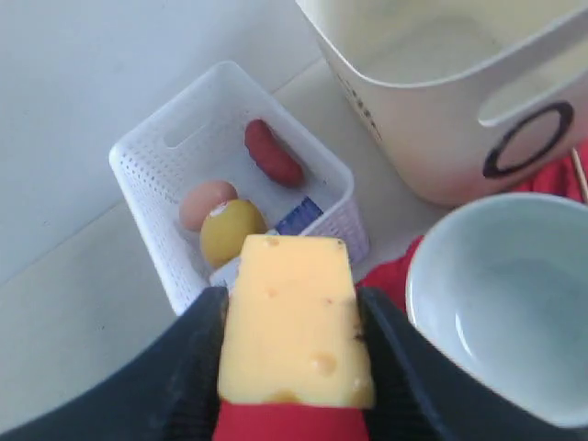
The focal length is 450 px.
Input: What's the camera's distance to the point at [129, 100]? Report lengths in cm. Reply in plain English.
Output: The point at [129, 100] lies at roughly 45.1 cm from the camera.
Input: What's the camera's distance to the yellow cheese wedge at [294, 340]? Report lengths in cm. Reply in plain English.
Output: The yellow cheese wedge at [294, 340] lies at roughly 10.5 cm from the camera.
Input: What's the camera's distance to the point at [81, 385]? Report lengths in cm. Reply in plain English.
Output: The point at [81, 385] lies at roughly 40.3 cm from the camera.
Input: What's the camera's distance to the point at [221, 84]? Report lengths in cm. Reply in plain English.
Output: The point at [221, 84] lies at roughly 43.6 cm from the camera.
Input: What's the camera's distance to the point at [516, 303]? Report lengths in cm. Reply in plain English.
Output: The point at [516, 303] lies at roughly 29.2 cm from the camera.
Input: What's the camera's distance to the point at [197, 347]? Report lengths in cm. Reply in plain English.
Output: The point at [197, 347] lies at roughly 8.5 cm from the camera.
